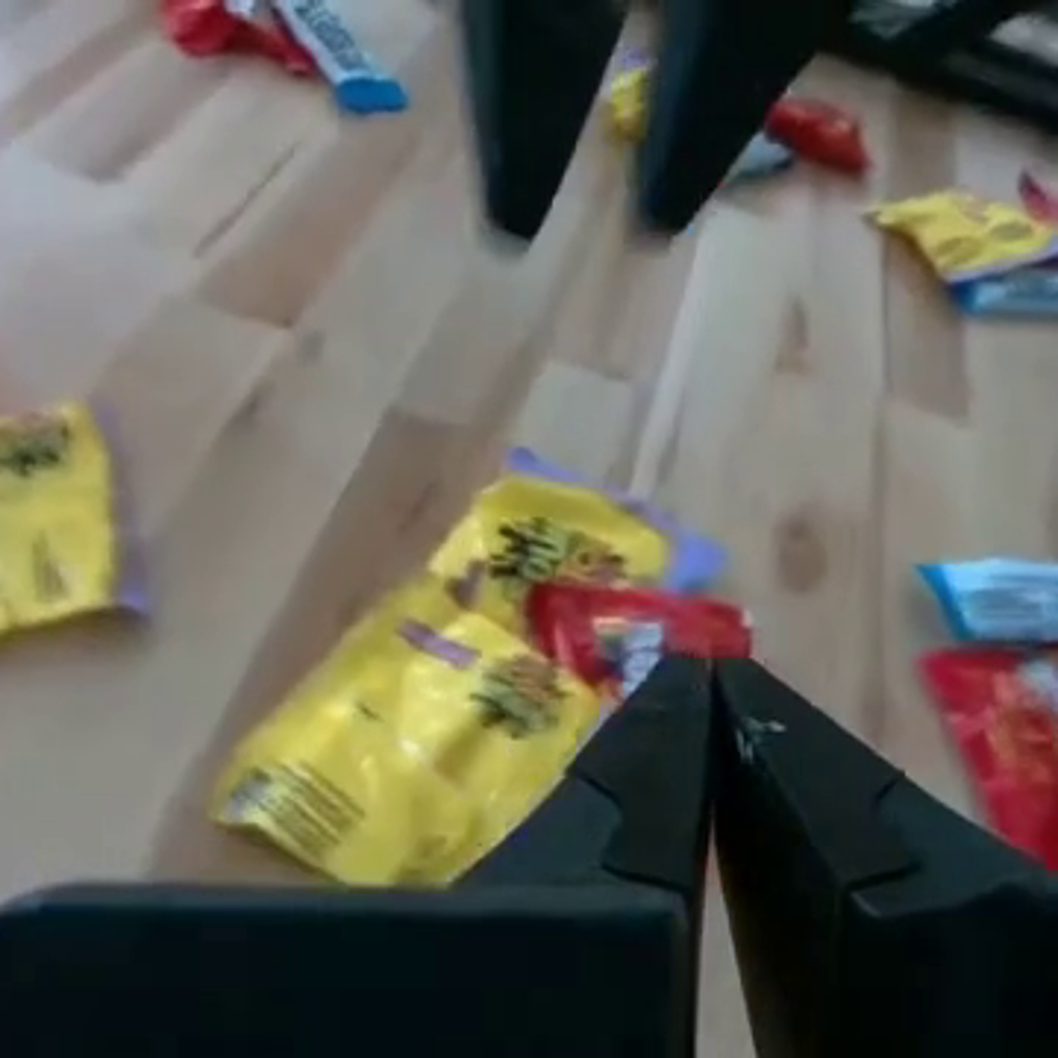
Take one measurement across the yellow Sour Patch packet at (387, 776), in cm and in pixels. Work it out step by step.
Real size ≈ 7.8 cm
Opposite edges: (305, 863), (518, 639)
Size in the image = sqrt((518 - 305)^2 + (863 - 639)^2) = 309 px
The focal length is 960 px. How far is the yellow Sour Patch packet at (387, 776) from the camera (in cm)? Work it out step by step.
Depth = focal length * real size / size in the image = 960 * 7.8 / 309 = 24.2 cm
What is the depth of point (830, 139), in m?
0.497
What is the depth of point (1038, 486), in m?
0.389
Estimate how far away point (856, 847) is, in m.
0.064
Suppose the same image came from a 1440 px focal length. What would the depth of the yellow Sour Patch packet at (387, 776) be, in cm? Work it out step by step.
Depth = focal length * real size / size in the image = 1440 * 7.8 / 309 = 36.3 cm
